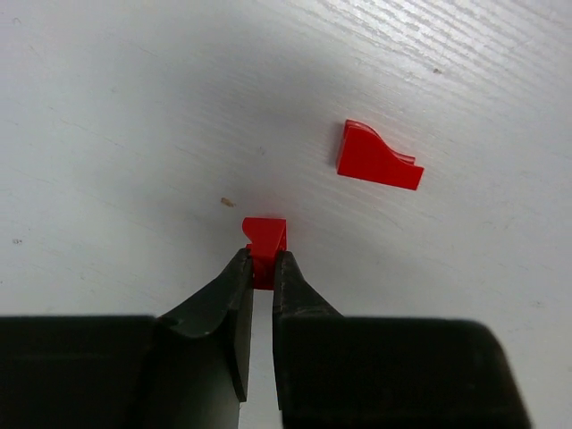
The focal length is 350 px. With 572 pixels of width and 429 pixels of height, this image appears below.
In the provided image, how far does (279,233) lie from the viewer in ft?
0.497

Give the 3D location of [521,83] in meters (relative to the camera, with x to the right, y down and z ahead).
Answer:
(0.090, -0.050, 0.130)

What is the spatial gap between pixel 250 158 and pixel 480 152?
9.5 cm

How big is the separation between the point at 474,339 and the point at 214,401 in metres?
0.053

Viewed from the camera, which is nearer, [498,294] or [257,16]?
[257,16]

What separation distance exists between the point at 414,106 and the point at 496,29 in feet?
0.120

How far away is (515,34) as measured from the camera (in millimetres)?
123

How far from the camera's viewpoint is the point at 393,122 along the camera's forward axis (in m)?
0.141

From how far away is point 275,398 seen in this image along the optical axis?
0.719 ft

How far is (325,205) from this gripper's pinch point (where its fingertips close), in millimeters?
36

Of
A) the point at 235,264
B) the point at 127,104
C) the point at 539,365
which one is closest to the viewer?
the point at 235,264

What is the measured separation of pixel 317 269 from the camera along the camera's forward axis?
0.174 metres

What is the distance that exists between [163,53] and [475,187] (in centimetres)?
14.0

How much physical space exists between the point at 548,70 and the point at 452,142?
0.039 metres

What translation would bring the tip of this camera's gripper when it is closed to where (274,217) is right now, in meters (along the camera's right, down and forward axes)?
(0.003, -0.017, 0.015)

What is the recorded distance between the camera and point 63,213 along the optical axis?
0.177 meters

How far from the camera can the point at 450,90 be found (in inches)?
5.25

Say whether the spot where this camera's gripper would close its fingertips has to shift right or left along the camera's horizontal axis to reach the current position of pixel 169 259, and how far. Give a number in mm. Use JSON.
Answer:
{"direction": "left", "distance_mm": 52}

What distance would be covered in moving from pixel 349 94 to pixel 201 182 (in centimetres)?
7.5

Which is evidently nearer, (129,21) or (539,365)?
(129,21)

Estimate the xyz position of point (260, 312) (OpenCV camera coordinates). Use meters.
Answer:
(-0.010, 0.051, 0.191)

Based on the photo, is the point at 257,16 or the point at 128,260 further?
the point at 128,260

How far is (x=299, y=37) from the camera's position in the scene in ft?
0.431

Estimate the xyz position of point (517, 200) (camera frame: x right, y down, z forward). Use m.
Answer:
(0.102, -0.007, 0.148)

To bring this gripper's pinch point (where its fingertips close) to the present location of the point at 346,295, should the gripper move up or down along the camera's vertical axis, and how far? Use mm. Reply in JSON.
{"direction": "down", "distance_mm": 23}

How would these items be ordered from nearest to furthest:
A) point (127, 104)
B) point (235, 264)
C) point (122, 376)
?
point (122, 376), point (235, 264), point (127, 104)

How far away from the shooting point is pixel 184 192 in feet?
0.540
